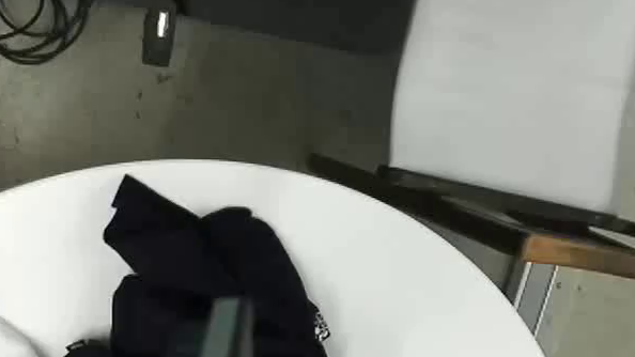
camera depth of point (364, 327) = 2.3ft
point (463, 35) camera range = 3.2ft
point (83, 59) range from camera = 4.7ft
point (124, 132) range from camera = 4.8ft
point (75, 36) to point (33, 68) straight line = 0.3ft
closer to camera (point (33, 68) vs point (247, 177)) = point (247, 177)
